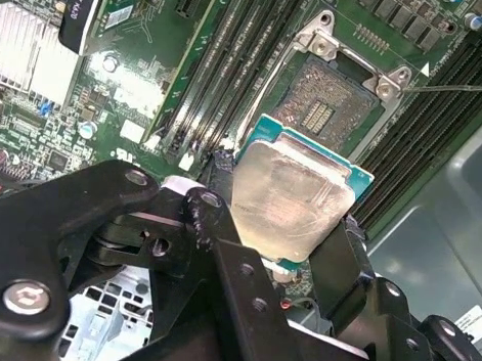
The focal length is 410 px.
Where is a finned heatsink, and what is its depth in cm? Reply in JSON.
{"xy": [28, 59], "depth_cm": 22.5}
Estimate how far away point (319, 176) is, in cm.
13.5
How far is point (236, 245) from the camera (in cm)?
9.4
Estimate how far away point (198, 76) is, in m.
0.234
